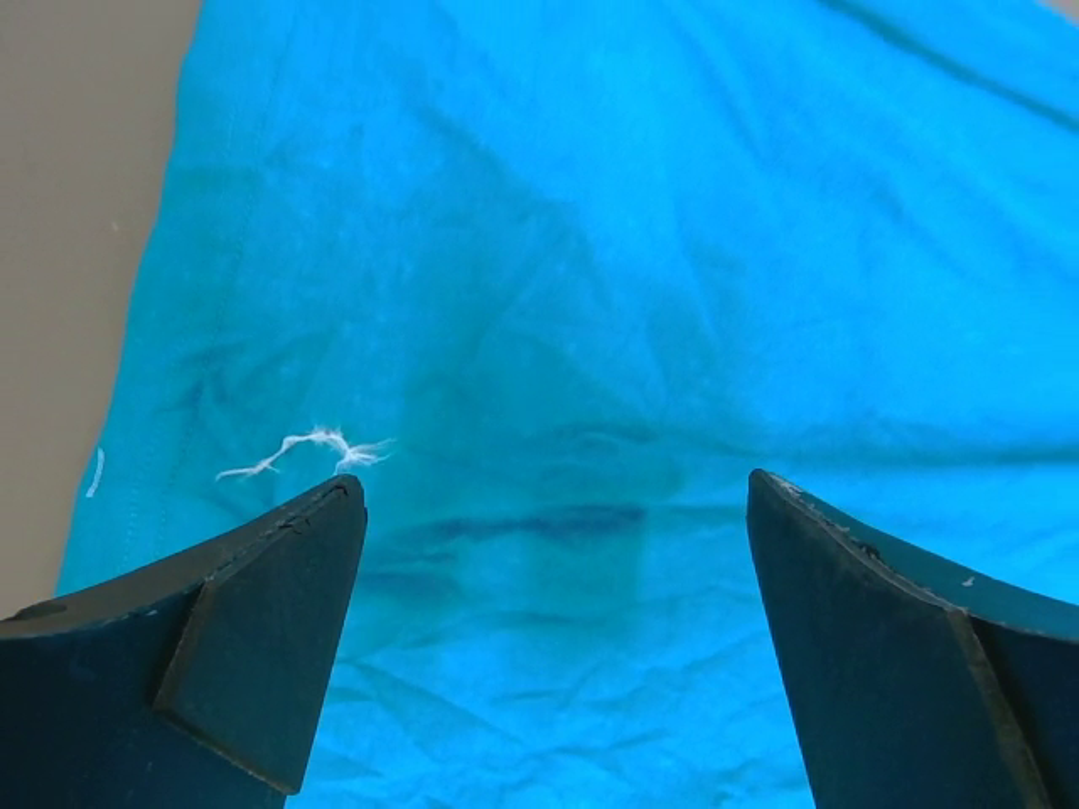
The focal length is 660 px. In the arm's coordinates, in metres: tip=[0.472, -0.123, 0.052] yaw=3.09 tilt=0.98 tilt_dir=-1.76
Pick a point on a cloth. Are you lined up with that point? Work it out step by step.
Cloth: pixel (616, 257)
Where the gripper would land if lowered straight down: (533, 486)
Gap right in the picture ~ 0.023 m
Gap up in the picture ~ 0.063 m
Picture right, in the arm's axes = (cos(yaw), sin(yaw)) = (cos(3.09), sin(3.09)) = (-0.999, 0.052)
Picture up, in the arm's axes = (-sin(yaw), cos(yaw)) = (-0.052, -0.999)
Move = gap right * picture right + gap up * picture up = 0.023 * (-0.999, 0.052) + 0.063 * (-0.052, -0.999) = (-0.026, -0.062) m
New position = tip + move = (0.472, -0.123) + (-0.026, -0.062) = (0.446, -0.185) m
Length of the move = sqrt((-0.026)**2 + (-0.062)**2) = 0.067 m
Lined up (within 0.02 m)? 0.067 >= 0.02, so no
